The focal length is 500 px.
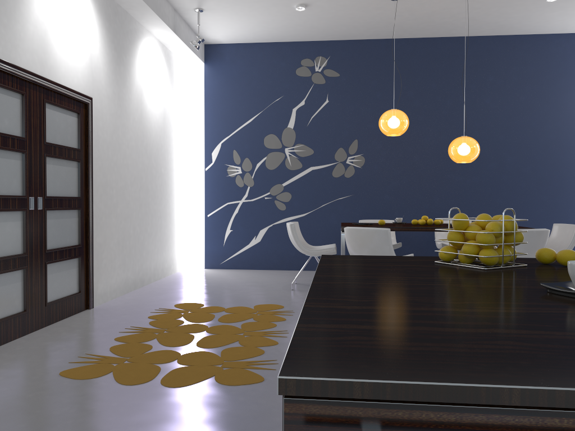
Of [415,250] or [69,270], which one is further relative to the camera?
[415,250]

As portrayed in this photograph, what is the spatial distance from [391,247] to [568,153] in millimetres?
4087

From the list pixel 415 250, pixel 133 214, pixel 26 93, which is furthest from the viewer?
pixel 415 250

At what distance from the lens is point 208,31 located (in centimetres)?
714

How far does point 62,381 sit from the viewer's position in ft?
9.49

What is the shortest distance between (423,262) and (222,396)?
1.57 meters

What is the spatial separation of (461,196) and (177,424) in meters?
6.05

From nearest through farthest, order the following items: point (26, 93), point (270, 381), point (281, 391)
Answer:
point (281, 391) → point (270, 381) → point (26, 93)

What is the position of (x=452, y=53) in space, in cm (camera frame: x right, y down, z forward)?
(244, -239, 734)

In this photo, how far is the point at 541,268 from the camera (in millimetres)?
1445

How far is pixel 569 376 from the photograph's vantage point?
0.54 meters

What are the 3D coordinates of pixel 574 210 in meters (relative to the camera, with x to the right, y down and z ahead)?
(4.16, -0.08, 7.21)

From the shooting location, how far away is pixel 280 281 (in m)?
6.60

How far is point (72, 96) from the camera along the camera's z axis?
448 centimetres

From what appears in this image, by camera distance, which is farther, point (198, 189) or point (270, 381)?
point (198, 189)

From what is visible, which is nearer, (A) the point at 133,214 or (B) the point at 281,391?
(B) the point at 281,391

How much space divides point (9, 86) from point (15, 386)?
2.17 metres

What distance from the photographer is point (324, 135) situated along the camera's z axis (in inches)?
298

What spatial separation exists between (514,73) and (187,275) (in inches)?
219

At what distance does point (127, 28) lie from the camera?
564 centimetres

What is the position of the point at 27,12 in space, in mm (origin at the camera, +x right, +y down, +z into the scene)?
(-2009, -1575, 3852)

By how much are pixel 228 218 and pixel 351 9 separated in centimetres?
348

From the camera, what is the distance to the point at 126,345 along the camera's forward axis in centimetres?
361
